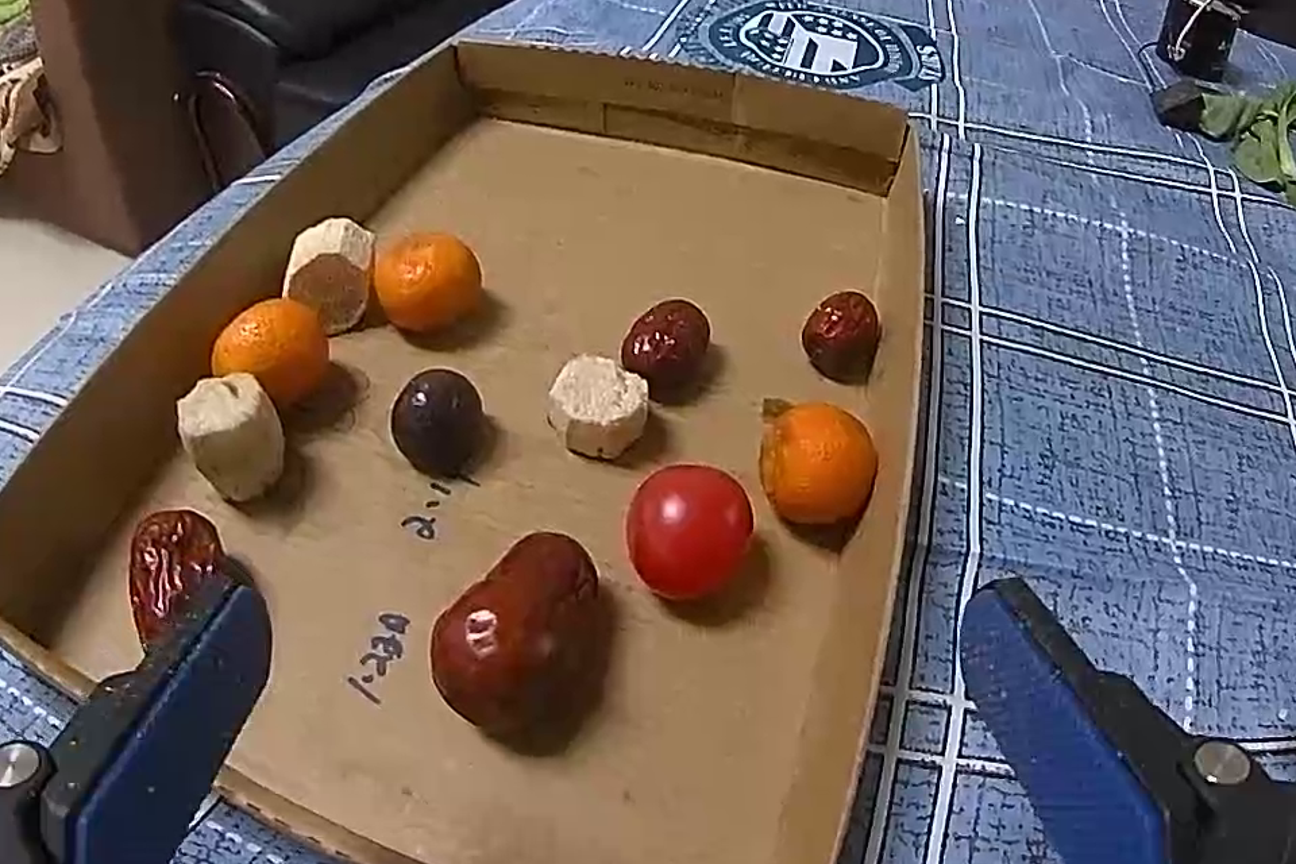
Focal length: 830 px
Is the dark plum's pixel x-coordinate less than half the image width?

yes

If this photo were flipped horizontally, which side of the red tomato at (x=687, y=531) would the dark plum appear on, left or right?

right

